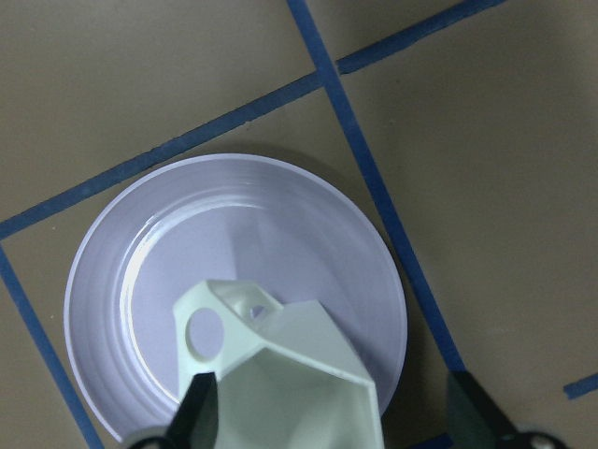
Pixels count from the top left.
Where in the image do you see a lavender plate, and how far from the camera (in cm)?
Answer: x=279, y=224, 26.2 centimetres
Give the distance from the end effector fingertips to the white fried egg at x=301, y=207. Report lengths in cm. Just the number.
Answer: Not visible
